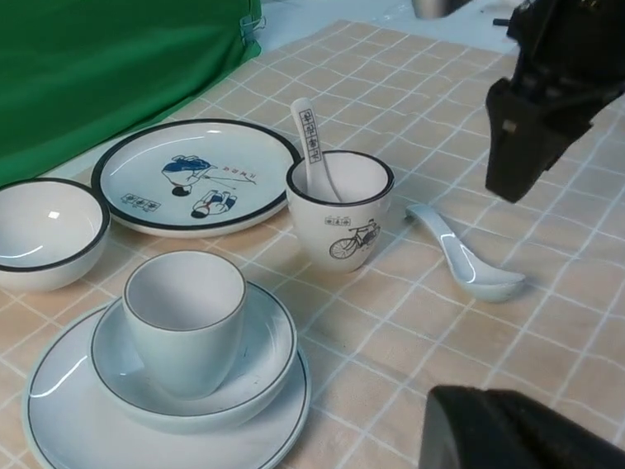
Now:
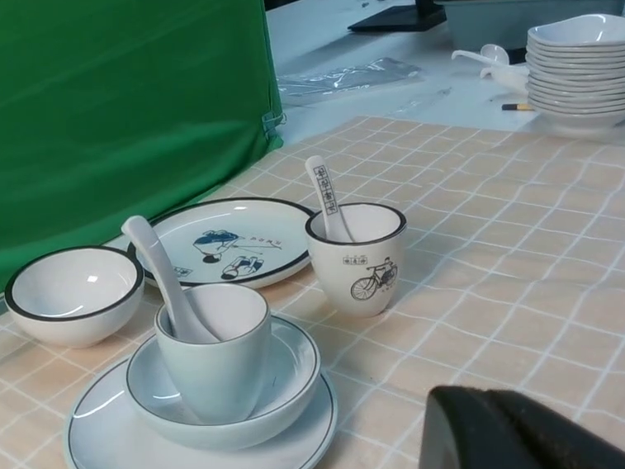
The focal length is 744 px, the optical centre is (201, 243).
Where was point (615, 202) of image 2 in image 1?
[604, 151]
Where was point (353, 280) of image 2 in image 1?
[334, 240]
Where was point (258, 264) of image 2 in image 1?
[230, 201]
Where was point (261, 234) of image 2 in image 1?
[234, 164]
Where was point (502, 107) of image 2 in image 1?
[493, 22]
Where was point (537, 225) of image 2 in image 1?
hidden
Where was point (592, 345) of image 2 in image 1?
[570, 322]
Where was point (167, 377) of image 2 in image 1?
[132, 348]
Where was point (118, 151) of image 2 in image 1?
[83, 60]
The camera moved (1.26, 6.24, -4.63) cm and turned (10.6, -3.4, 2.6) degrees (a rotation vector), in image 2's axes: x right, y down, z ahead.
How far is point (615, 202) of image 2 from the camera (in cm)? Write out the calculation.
Same point in image 1: (604, 151)
Lens distortion: small
Without the rotation = (604, 151) rotated by (-10.6, 3.4, -2.6) degrees = (658, 269)
Shift in y = 269 - 202 = 67 px
Pixels from centre = 269 - 243 = 26 px
Depth = (focal length * move down - pixels from centre * move ahead) / shift = (744 * 6.24 - 26 * (-4.63)) / 67 = (4642.56 - (-120.38)) / 67 = 4762.94 / 67 = 71.1 cm
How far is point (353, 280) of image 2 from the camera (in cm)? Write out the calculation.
Same point in image 1: (334, 240)
Lens distortion: small
Without the rotation = (334, 240) rotated by (-10.6, 3.4, -2.6) degrees = (386, 373)
Shift in y = 373 - 280 = 93 px
Pixels from centre = 373 - 243 = 130 px
Depth = (focal length * move down - pixels from centre * move ahead) / shift = (744 * 6.24 - 130 * (-4.63)) / 93 = (4642.56 - (-601.9)) / 93 = 5244.46 / 93 = 56.4 cm
